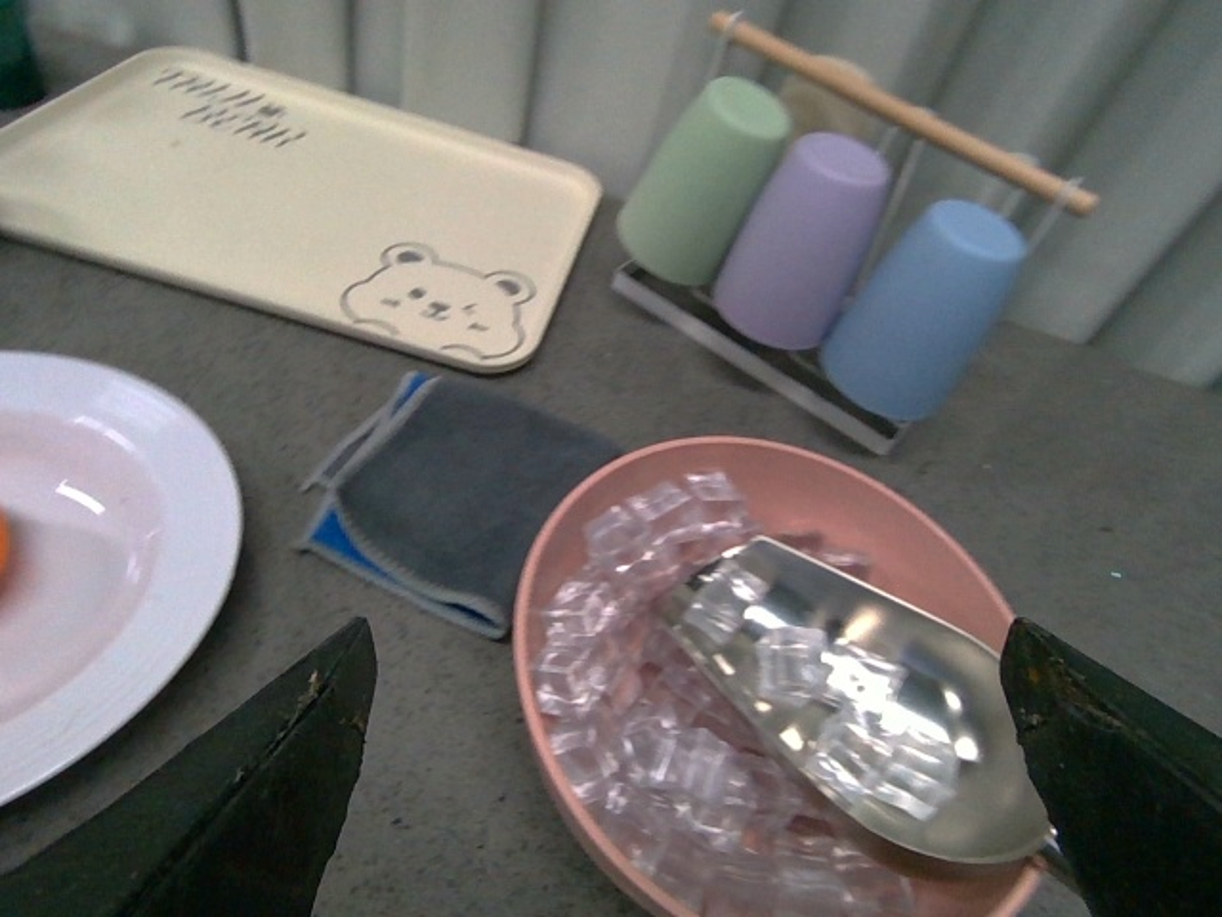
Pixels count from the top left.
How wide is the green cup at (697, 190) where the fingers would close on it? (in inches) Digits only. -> 2.6
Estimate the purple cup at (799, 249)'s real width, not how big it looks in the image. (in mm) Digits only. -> 69
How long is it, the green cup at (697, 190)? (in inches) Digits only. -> 4.8
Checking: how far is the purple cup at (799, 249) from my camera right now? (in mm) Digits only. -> 420
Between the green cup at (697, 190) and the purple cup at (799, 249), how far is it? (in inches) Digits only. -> 2.8
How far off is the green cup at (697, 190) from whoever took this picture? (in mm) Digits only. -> 441
